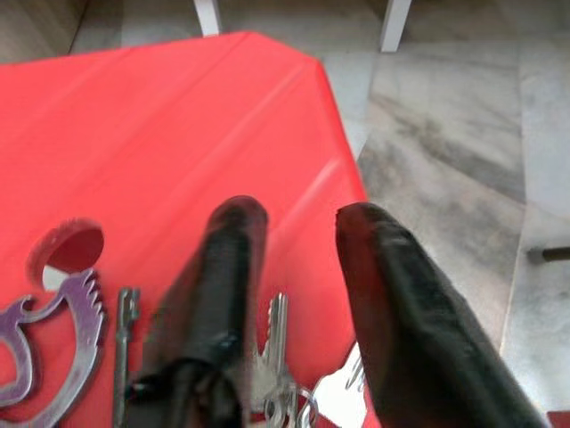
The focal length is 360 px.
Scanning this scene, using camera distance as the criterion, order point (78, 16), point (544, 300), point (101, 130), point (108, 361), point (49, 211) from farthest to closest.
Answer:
point (78, 16), point (544, 300), point (101, 130), point (49, 211), point (108, 361)

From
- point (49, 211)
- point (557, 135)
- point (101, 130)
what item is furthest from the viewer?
point (557, 135)

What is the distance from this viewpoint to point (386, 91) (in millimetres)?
777

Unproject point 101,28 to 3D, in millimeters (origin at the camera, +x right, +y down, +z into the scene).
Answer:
(-462, -454, 901)

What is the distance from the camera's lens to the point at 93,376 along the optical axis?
114 millimetres

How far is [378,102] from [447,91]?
15.4 centimetres

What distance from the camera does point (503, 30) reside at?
0.854 meters

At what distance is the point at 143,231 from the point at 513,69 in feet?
3.020

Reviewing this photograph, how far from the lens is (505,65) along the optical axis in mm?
808

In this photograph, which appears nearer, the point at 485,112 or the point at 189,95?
the point at 189,95

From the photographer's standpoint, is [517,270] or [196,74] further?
[517,270]

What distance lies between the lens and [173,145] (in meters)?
0.179

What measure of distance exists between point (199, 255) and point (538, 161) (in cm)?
80.0

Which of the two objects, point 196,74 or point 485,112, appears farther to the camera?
point 485,112

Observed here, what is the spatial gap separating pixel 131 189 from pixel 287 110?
0.087 m

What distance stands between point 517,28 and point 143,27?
90.9 cm

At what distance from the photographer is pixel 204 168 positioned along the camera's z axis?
169 millimetres

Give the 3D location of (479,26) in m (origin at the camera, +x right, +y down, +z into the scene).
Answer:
(0.468, -0.441, 0.862)

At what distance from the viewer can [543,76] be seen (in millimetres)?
790

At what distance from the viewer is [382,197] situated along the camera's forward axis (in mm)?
655

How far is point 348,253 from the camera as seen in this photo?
8.6cm

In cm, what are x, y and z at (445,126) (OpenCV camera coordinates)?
(32.6, -16.9, 72.9)

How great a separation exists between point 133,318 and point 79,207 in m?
0.067
